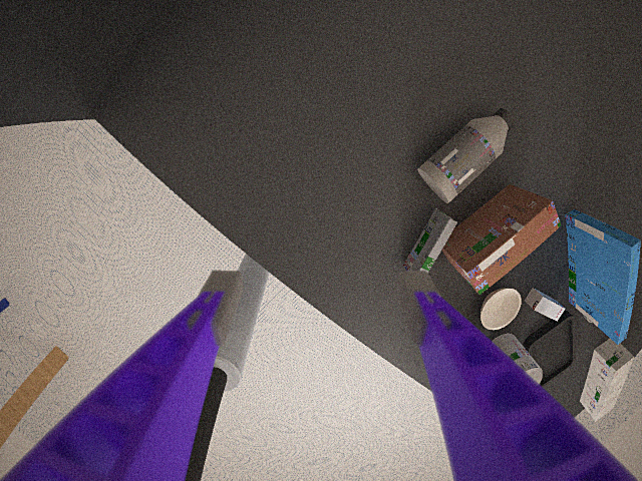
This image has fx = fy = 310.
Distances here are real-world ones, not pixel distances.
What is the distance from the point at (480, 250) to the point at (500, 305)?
0.20 metres

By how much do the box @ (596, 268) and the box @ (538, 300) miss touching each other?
0.04 metres

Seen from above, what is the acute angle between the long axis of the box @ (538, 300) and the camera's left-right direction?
24 degrees

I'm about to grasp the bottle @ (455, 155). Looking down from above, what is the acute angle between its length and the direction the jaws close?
44 degrees

